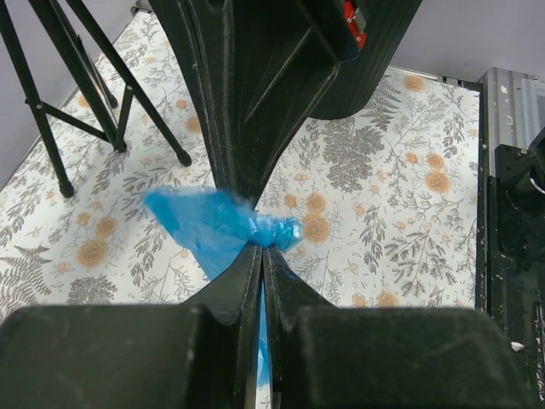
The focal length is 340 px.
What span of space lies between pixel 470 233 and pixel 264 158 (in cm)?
47.0

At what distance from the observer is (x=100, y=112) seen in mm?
453

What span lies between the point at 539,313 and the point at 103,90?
0.678 meters

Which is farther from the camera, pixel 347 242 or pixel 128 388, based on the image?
pixel 347 242

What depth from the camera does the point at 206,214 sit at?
13.9 cm

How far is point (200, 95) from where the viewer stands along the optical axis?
0.131 metres

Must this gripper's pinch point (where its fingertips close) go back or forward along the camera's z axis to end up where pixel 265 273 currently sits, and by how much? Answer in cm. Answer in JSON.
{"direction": "back", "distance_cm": 4.4}

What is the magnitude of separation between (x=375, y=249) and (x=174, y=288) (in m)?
0.283

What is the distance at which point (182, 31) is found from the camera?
12.5 centimetres

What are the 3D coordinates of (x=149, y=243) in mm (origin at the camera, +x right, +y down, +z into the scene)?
(-164, 50, 470)

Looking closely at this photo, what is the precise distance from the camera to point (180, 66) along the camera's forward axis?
13.2 centimetres

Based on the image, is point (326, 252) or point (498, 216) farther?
point (498, 216)

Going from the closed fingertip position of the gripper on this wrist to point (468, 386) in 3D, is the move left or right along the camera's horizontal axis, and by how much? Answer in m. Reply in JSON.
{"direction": "right", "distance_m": 0.019}

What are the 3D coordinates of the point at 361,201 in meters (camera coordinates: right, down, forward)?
(0.147, -0.009, 0.512)

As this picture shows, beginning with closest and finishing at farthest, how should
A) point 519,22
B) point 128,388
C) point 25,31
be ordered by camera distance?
point 128,388 → point 25,31 → point 519,22

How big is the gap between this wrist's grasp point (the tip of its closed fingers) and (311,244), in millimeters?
337

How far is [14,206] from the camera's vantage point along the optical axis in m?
0.488

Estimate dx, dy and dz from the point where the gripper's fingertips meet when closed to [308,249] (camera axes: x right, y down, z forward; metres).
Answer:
(0.062, 0.041, 0.325)

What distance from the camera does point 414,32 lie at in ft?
2.049

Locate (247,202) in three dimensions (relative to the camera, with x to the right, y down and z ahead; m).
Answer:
(-0.008, -0.002, 0.138)

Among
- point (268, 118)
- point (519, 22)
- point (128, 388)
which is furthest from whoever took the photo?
point (519, 22)

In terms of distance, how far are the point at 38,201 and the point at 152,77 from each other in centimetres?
29.0

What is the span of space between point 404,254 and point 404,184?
0.387 ft

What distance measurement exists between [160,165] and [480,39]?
0.620 meters

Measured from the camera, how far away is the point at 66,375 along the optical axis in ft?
0.097

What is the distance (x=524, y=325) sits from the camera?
0.438 m

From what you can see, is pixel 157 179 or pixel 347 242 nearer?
pixel 347 242
